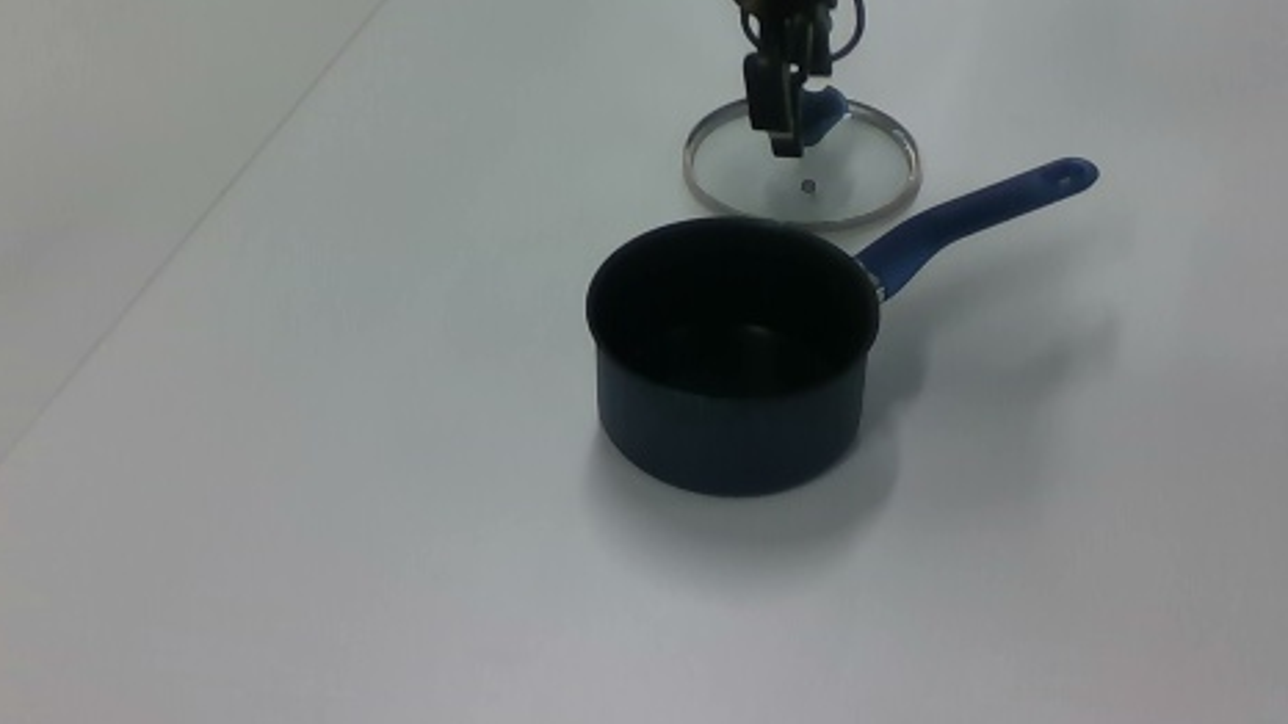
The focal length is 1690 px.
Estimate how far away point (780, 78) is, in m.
1.10
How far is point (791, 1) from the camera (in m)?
1.10
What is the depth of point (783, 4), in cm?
110.0
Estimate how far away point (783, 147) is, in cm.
116.6
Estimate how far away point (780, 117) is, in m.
1.12
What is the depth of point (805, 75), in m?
1.14
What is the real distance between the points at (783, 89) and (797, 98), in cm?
3.8
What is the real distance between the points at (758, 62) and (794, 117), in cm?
6.0
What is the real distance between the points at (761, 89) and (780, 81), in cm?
1.8
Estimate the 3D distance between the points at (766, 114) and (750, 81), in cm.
3.6
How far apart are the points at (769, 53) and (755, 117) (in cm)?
4.7
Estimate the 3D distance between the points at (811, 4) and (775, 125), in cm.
8.5
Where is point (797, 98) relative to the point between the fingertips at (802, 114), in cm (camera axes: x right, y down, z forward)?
-1.6, -0.8, -6.8
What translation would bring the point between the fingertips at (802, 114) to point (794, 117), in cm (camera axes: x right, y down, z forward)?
-1.8, 0.5, -6.8
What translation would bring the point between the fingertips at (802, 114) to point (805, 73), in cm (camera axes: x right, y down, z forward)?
-1.1, -2.4, -7.3
